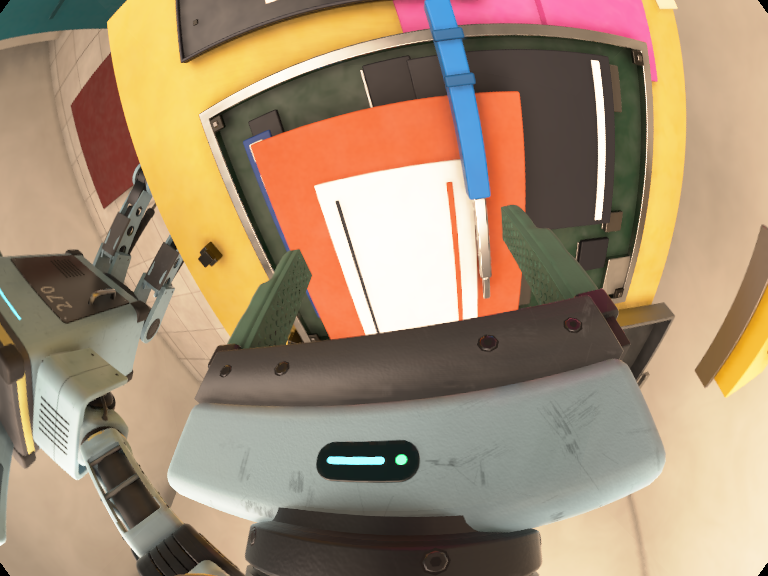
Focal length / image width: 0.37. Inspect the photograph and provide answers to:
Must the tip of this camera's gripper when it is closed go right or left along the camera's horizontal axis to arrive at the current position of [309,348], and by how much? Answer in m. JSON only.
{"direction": "left", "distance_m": 0.028}

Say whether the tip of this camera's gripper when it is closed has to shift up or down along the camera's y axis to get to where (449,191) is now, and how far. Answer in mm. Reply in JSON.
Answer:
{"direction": "up", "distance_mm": 65}

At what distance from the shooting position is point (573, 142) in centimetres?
24.4

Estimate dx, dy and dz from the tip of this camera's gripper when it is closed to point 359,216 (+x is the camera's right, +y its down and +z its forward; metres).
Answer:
(-0.033, -0.046, 0.126)

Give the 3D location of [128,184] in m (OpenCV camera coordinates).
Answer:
(-1.411, -0.571, 1.045)

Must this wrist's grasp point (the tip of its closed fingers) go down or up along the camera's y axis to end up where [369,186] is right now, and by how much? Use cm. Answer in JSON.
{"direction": "up", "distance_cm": 7.1}

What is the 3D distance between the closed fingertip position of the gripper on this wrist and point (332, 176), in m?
0.146

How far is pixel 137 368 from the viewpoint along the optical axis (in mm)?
1503

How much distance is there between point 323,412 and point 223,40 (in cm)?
38.7

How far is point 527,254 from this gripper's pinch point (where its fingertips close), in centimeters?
6.8

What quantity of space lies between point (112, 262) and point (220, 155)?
680 mm

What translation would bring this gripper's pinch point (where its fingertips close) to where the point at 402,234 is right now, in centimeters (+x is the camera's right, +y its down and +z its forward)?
(1.0, -3.0, 13.5)

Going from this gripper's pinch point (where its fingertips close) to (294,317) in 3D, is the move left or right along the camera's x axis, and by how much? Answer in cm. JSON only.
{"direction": "left", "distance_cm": 5.3}

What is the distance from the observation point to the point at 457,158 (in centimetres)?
23.5

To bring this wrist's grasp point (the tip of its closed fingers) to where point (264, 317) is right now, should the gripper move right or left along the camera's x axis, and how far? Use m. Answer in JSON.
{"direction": "left", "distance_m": 0.059}

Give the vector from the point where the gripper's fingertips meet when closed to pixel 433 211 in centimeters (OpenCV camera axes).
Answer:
(3.9, -4.9, 11.6)

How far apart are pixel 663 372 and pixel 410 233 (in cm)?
134.3

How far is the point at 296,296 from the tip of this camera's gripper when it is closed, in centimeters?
6.2

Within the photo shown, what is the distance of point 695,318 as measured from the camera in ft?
1.907

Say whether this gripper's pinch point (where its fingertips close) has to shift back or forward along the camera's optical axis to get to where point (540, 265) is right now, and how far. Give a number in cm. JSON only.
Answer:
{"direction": "back", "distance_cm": 5.7}
